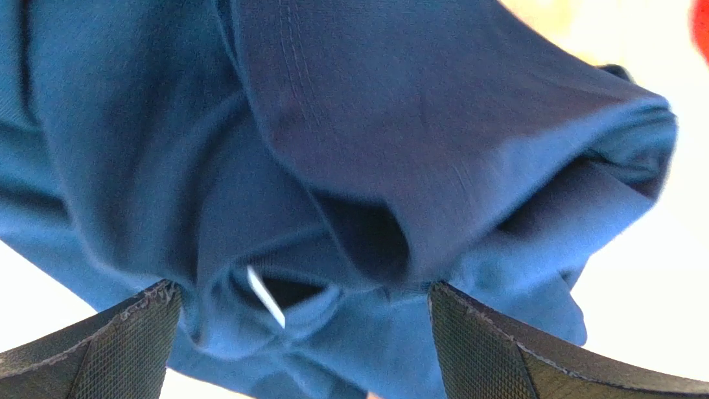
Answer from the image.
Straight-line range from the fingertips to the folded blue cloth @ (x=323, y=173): 4.2 cm.
